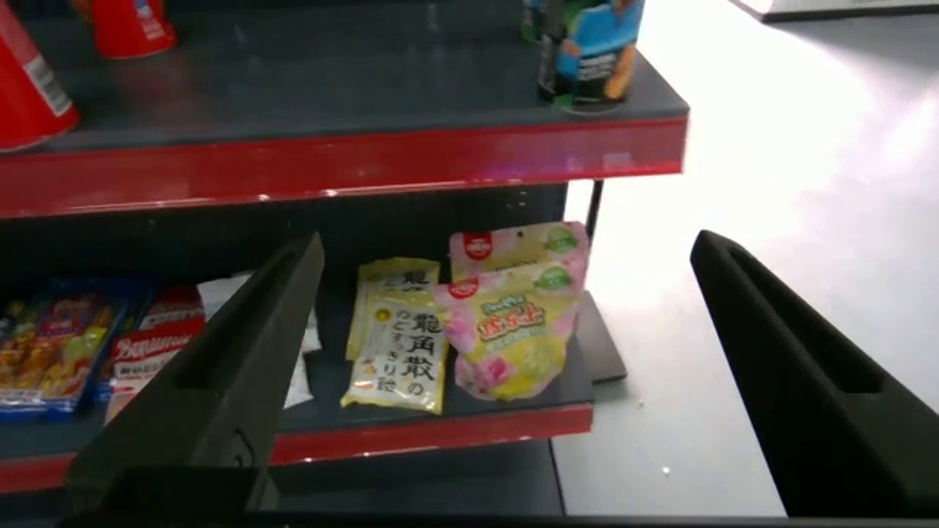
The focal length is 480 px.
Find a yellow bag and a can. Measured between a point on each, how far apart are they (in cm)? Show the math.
Yellow bag: at (399, 273), depth ≈ 79.3 cm
Can: at (589, 31), depth ≈ 30.7 cm
Gap in the image plane ≈ 25.0 cm
Depth gap = 79.3 - 30.7 = 48.6 cm
Distance = √(gap in the image plane² + depth gap²) = √(25.0² + 48.6²) = 54.7 cm
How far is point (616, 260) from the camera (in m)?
1.55
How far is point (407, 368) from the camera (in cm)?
66.7
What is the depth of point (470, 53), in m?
0.43
